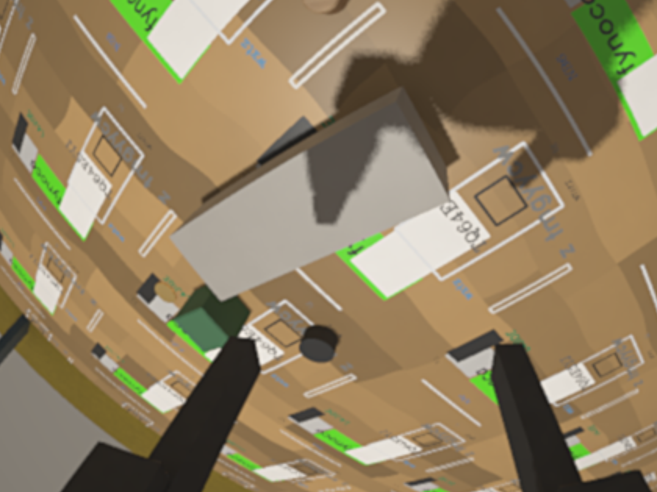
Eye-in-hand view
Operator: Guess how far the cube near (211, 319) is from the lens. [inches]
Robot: 10.8 inches.
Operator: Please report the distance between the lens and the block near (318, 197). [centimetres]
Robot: 19.0 centimetres.
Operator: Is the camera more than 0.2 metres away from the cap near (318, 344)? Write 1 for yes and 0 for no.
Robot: 1
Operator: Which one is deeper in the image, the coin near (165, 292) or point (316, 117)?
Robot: The coin near (165, 292).
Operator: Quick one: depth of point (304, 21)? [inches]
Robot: 7.2 inches.
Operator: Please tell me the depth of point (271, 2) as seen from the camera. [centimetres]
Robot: 18.2 centimetres.
